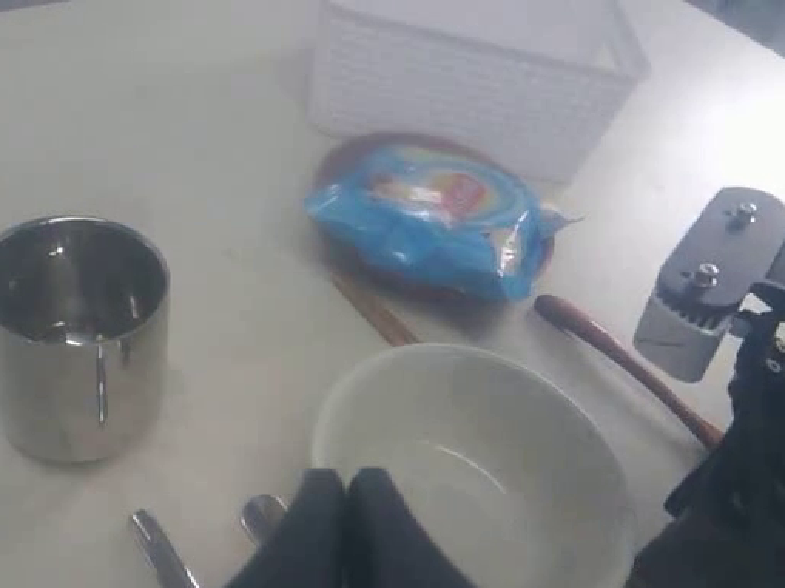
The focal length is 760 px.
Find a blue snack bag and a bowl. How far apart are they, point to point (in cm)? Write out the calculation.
Blue snack bag: pixel (441, 219), depth ≈ 42.5 cm
Bowl: pixel (506, 474), depth ≈ 36.1 cm
Difference across the image ≈ 13.3 cm
Depth difference = 42.5 - 36.1 = 6.4 cm
Straight-line distance = √(difference across the image² + depth difference²) = √(13.3² + 6.4²) = 14.8 cm
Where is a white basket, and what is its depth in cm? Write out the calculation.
Position in the image: (525, 81)
Edges: (312, 90), (631, 90)
Apparent span = 631 - 312 = 319 px
True span ≈ 21.5 cm
Depth = focal length × true span / apparent span = 760 × 21.5 / 319 = 51.2 cm
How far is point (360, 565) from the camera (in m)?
0.09
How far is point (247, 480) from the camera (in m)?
0.35
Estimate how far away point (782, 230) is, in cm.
27.0
